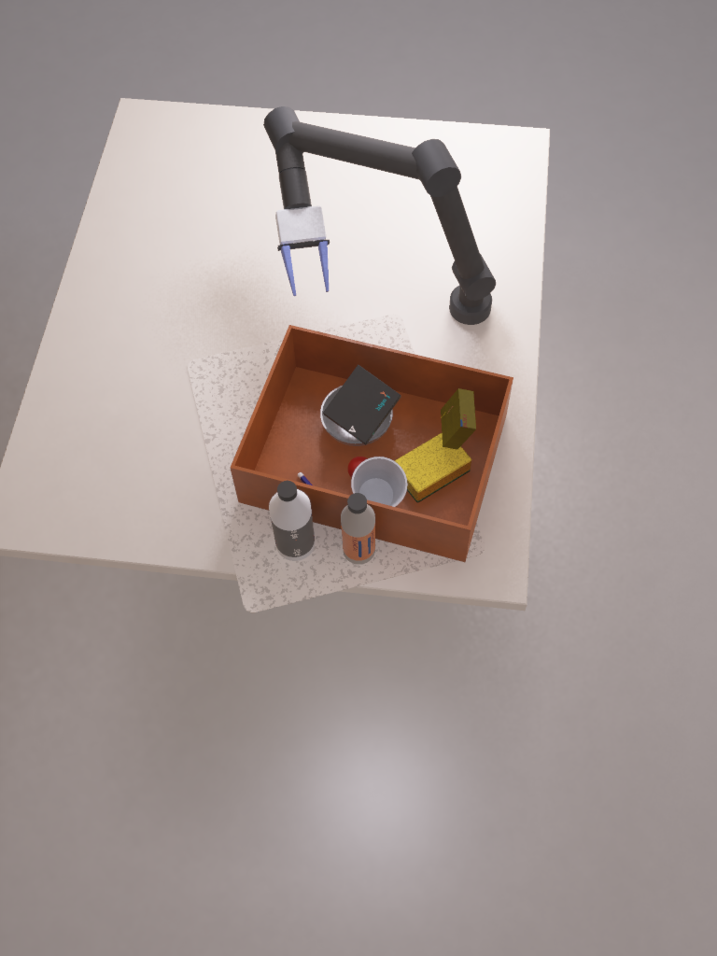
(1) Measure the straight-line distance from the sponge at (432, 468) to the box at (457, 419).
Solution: approx. 0.10 m
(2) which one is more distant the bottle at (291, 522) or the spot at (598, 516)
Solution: the spot at (598, 516)
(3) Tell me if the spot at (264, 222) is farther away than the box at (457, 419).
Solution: yes
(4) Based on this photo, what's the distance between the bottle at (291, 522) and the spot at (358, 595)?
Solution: approx. 0.97 m
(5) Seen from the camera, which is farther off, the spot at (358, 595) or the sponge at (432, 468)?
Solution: the spot at (358, 595)
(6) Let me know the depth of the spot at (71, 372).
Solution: approx. 1.99 m
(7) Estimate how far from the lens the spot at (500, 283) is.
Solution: approx. 2.08 m
